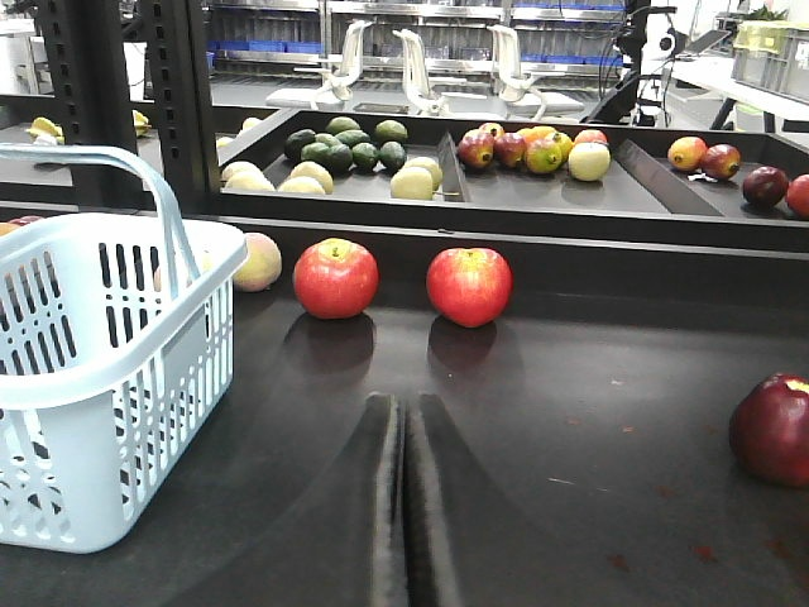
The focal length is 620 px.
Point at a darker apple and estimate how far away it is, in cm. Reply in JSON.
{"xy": [771, 420], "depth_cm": 47.8}
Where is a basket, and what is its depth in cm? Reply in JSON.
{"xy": [116, 363], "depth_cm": 35.8}
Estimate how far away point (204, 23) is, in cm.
83.8
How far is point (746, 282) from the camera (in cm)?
79.4
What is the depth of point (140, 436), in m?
0.42
